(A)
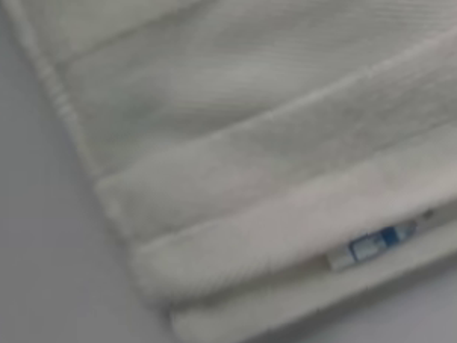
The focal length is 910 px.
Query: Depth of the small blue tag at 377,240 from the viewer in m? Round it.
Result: 0.22
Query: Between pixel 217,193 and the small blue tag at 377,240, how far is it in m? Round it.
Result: 0.04
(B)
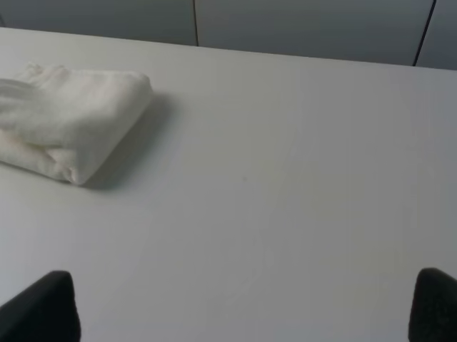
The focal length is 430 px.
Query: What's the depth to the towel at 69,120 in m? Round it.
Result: 0.47
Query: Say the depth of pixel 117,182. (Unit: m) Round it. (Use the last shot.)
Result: 0.49
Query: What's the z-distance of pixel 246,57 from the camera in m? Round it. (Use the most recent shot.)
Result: 0.65
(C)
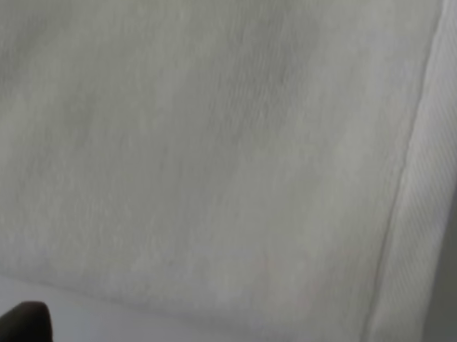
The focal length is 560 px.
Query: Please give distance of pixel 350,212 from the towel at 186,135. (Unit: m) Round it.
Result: 0.07
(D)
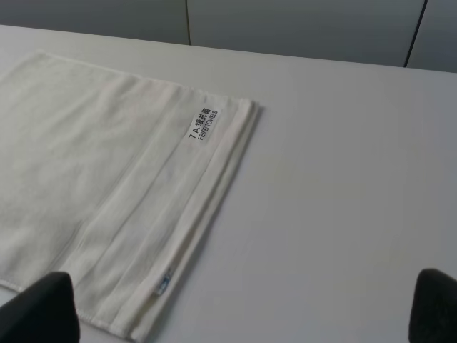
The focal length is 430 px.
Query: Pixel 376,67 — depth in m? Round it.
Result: 0.63
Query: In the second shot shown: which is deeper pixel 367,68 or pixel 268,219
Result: pixel 367,68
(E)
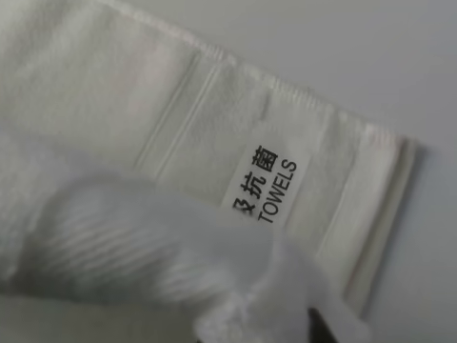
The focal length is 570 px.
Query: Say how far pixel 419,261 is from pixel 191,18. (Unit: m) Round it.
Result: 0.16
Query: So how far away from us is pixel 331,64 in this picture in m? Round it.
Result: 0.28
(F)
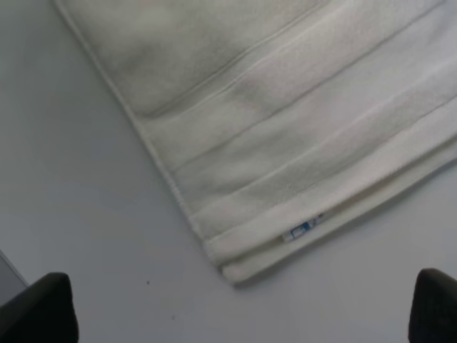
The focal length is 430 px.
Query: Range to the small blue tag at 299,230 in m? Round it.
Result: 0.26
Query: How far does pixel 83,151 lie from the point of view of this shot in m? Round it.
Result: 0.28
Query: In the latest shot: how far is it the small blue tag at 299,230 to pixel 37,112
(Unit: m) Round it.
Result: 0.19
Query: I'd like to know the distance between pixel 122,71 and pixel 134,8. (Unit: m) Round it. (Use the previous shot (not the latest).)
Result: 0.03
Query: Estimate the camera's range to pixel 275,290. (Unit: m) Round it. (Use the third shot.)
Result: 0.21
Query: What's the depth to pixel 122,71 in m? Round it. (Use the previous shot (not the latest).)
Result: 0.27
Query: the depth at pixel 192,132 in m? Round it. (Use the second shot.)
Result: 0.54
